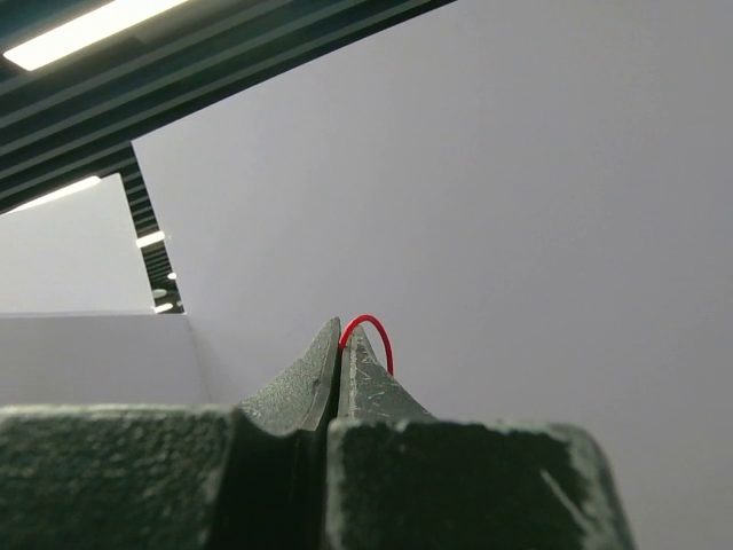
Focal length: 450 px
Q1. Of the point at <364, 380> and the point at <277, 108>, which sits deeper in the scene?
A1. The point at <277, 108> lies farther out.

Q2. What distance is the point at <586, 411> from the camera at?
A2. About 62.9 cm.

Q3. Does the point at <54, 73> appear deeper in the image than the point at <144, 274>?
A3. Yes.

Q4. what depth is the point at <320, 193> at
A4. I'd say 69.2 cm.

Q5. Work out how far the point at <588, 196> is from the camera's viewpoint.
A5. 62.2 cm.

